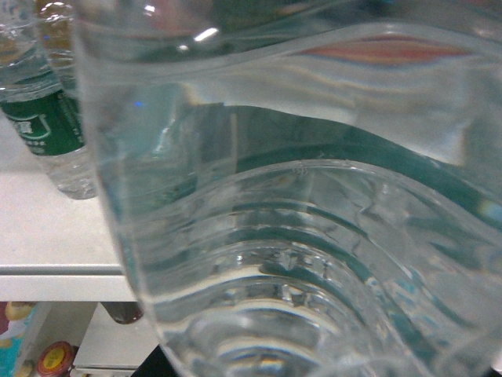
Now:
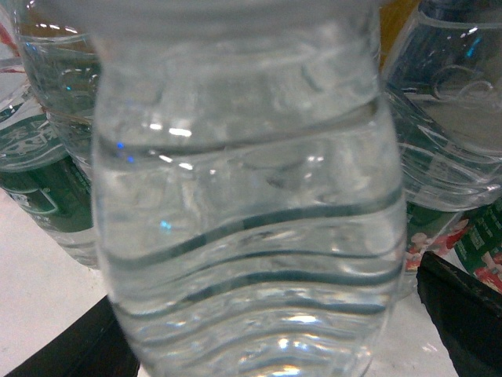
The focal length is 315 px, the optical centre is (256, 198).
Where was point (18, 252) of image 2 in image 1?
[16, 201]
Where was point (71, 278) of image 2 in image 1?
[58, 207]
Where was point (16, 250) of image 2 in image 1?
[14, 199]
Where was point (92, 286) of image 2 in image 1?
[74, 209]
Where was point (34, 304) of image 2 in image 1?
[32, 225]
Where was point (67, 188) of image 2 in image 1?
[56, 115]
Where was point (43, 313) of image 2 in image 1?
[39, 229]
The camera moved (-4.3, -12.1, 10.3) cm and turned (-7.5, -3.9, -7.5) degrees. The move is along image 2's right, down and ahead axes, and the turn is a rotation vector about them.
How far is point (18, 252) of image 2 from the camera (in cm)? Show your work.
Same point in image 1: (16, 201)
Lens distortion: small
Corrected for the turn = (16, 201) rotated by (7.5, 3.9, 7.5) degrees = (50, 131)
Shift in y = 131 − 252 = -121 px
Pixels from centre = 131 − 198 = -67 px
Depth = (focal length × move down − pixels from centre × move ahead) ÷ shift = (315 × (-12.1) − (-67) × 10.3) ÷ (-121) = (-3811.5 − (-690.1)) ÷ (-121) = -3121.4 ÷ (-121) = 25.8 cm
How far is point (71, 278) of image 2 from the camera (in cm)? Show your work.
Same point in image 1: (58, 207)
Lens distortion: small
Corrected for the turn = (58, 207) rotated by (7.5, 3.9, 7.5) degrees = (88, 142)
Shift in y = 142 − 278 = -136 px
Pixels from centre = 142 − 198 = -56 px
Depth = (focal length × move down − pixels from centre × move ahead) ÷ shift = (315 × (-12.1) − (-56) × 10.3) ÷ (-136) = (-3811.5 − (-576.8)) ÷ (-136) = -3234.7 ÷ (-136) = 23.8 cm
